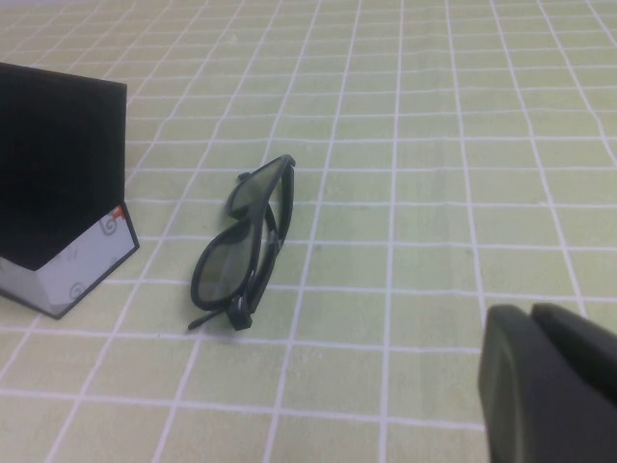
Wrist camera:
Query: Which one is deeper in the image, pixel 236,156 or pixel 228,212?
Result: Pixel 236,156.
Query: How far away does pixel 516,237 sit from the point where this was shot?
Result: 35.7 cm.
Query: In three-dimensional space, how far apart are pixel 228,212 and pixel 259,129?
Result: 12.4 cm.
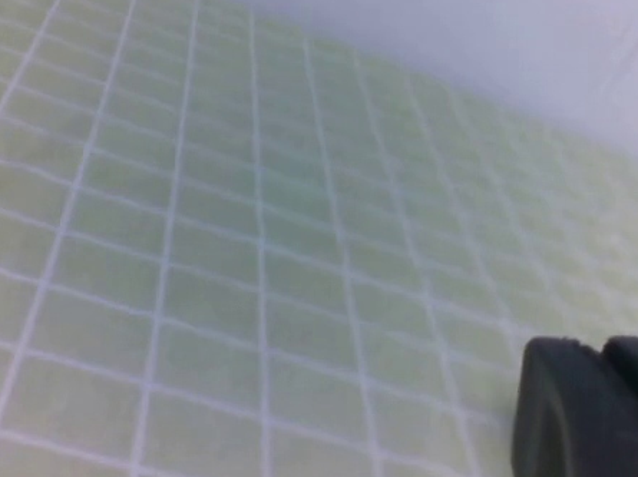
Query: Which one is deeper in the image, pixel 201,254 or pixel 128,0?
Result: Pixel 128,0.
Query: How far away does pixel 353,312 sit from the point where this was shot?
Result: 46.9 cm.
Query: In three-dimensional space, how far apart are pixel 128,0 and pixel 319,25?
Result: 17.4 cm.
